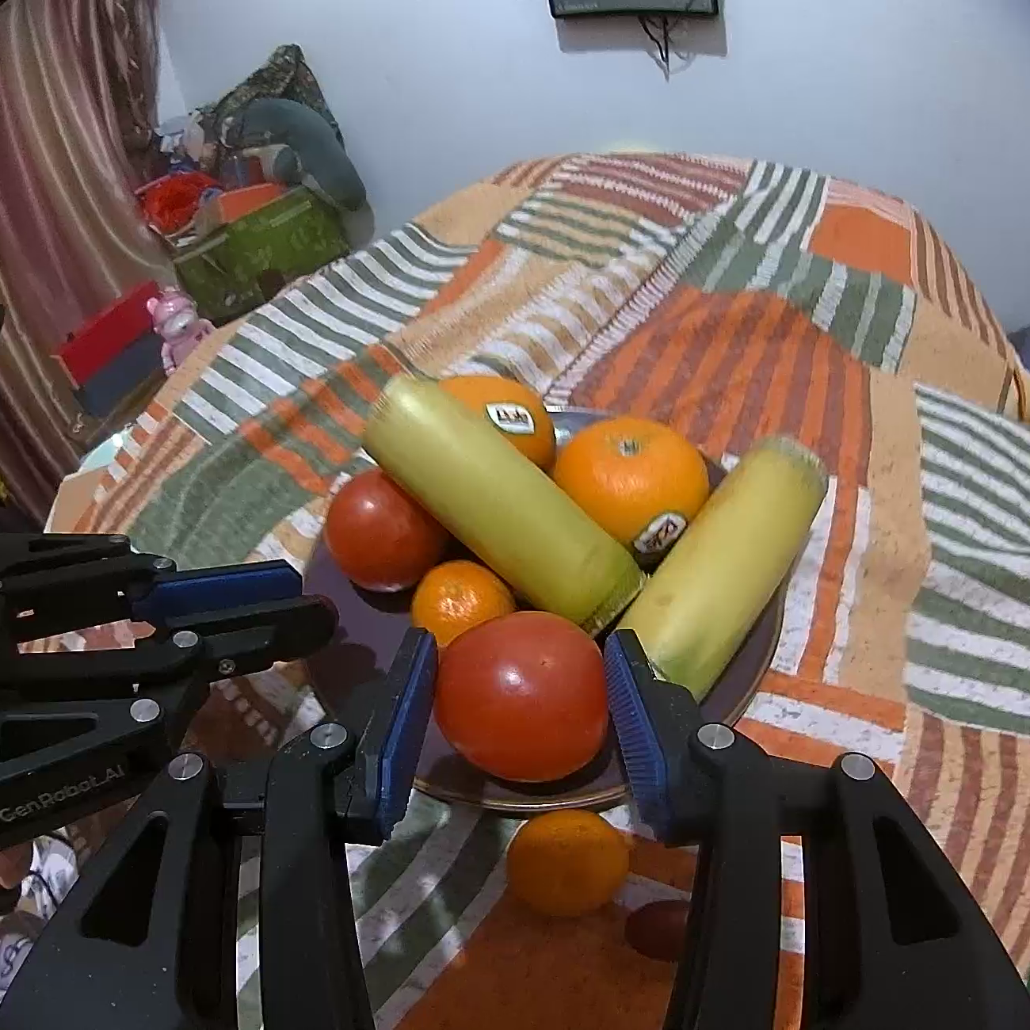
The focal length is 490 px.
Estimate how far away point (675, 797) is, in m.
0.065
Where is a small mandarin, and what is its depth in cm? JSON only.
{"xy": [462, 600], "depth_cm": 15.9}
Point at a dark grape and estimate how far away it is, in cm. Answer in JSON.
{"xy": [658, 929], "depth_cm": 9.6}
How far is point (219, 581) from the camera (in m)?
0.132
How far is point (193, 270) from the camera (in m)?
1.146
